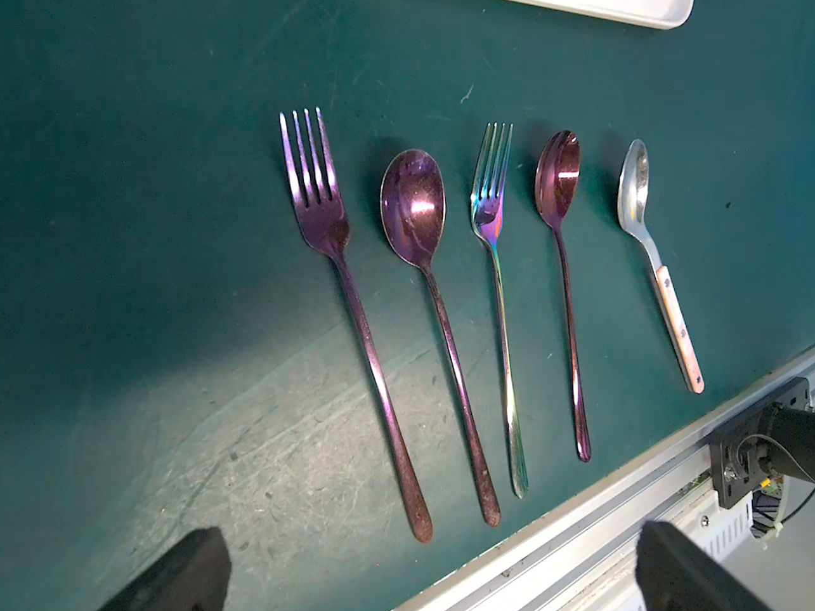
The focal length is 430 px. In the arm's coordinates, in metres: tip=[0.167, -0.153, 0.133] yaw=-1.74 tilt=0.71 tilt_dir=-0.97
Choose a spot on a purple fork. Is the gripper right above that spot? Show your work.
Purple fork: pixel (316, 192)
Going straight down, the gripper lands at: (296, 389)
Gap right in the picture ≈ 0.008 m
Gap up in the picture ≈ 0.087 m
Picture right, in the arm's axes = (cos(yaw), sin(yaw)) = (cos(-1.74), sin(-1.74)) = (-0.168, -0.986)
Picture up, in the arm's axes = (-sin(yaw), cos(yaw)) = (0.986, -0.168)
Move = gap right × picture right + gap up × picture up = 0.008 × (-0.168, -0.986) + 0.087 × (0.986, -0.168) = (0.084, -0.023) m
Goal = tip + move = (0.167, -0.153) + (0.084, -0.023) = (0.251, -0.176) m
Length of the move = √(0.084² + (-0.023)²) = 0.087 m
Lined up (within 0.02 m)? 0.087 ≥ 0.02, so no
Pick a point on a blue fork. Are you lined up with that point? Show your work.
Blue fork: pixel (498, 139)
Going straight down, the gripper lands at: (296, 389)
Gap right in the picture ≈ 0.117 m
Gap up in the picture ≈ 0.125 m
Picture right, in the arm's axes = (cos(yaw), sin(yaw)) = (cos(-1.74), sin(-1.74)) = (-0.168, -0.986)
Picture up, in the arm's axes = (-sin(yaw), cos(yaw)) = (0.986, -0.168)
Move = gap right × picture right + gap up × picture up = 0.117 × (-0.168, -0.986) + 0.125 × (0.986, -0.168) = (0.104, -0.136) m
Goal = tip + move = (0.167, -0.153) + (0.104, -0.136) = (0.271, -0.289) m
Length of the move = √(0.104² + (-0.136)²) = 0.171 m
Lined up (within 0.02 m)? 0.171 ≥ 0.02, so no
